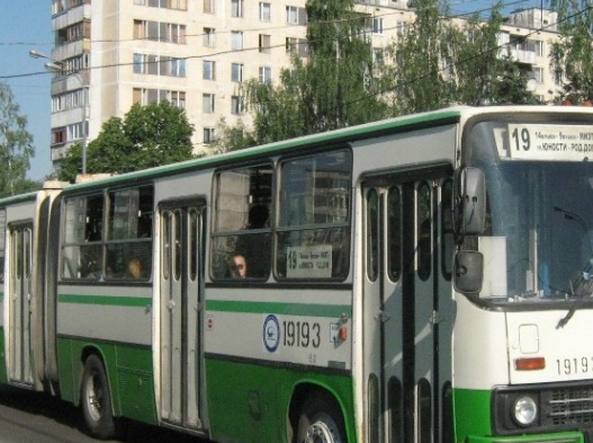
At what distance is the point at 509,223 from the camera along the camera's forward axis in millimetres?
8066

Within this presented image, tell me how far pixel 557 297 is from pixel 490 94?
47.7 m

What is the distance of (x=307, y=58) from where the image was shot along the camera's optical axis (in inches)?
2430

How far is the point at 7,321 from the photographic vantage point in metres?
17.5

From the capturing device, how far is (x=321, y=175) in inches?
390

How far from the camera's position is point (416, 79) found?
5510cm

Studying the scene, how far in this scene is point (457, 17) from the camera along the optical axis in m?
56.6

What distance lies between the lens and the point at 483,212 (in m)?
7.75

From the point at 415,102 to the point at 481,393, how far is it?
4789 cm

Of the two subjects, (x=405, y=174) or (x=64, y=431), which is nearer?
(x=405, y=174)

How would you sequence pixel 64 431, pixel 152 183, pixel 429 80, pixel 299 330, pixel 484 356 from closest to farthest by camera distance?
1. pixel 484 356
2. pixel 299 330
3. pixel 152 183
4. pixel 64 431
5. pixel 429 80

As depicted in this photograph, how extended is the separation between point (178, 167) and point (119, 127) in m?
61.8

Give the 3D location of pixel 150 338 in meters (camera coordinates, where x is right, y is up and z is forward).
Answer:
(-1.50, -1.20, 12.77)

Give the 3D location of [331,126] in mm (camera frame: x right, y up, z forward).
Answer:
(1598, 4317, 57094)

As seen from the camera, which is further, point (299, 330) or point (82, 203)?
point (82, 203)

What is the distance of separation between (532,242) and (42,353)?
967 centimetres

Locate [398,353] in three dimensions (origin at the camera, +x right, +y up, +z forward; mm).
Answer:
(722, -927, 8739)

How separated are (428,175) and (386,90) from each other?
1899 inches

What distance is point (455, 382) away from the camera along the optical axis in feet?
26.3

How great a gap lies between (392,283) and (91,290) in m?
6.27

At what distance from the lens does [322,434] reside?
965 centimetres

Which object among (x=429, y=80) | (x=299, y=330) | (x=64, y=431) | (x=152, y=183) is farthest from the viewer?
(x=429, y=80)
